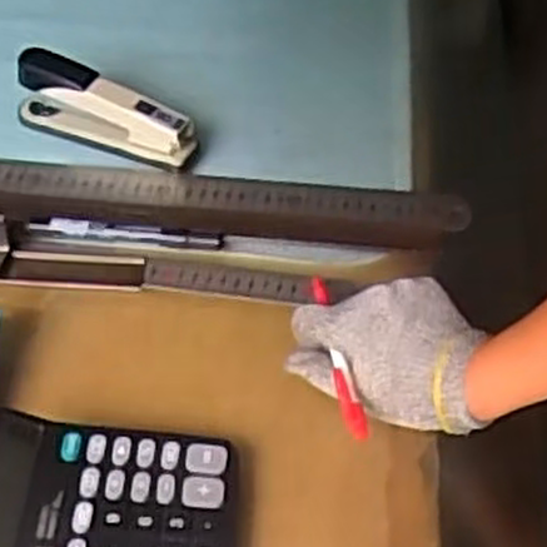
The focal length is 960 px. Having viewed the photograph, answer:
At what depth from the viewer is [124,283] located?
0.677 meters

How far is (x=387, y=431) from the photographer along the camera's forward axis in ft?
1.919

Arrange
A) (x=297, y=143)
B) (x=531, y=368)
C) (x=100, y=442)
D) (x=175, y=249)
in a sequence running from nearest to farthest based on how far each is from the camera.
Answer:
(x=531, y=368) < (x=100, y=442) < (x=175, y=249) < (x=297, y=143)

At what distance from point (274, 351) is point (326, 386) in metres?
0.047

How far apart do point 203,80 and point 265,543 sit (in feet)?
1.447

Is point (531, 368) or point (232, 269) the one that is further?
point (232, 269)

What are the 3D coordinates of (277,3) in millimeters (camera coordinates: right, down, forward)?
(4, -268, 946)

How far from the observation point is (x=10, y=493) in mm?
528

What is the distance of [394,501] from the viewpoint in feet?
1.859

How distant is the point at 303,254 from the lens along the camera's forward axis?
0.697 m

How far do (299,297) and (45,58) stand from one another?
0.287m

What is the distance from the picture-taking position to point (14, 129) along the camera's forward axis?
2.626 feet

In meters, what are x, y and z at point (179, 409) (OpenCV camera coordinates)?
(-0.059, 0.086, 0.607)

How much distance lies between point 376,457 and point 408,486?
0.087 feet

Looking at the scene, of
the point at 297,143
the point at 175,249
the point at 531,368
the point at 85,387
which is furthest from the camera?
the point at 297,143

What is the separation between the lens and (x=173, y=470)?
552 millimetres

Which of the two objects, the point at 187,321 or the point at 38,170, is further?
the point at 38,170

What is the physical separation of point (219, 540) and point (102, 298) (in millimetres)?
212

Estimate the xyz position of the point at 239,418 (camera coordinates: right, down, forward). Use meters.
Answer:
(-0.021, 0.090, 0.596)

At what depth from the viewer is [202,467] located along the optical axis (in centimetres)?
55.5

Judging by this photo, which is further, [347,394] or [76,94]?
[76,94]

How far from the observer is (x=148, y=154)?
75.7 centimetres

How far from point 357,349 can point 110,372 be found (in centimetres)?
16.8
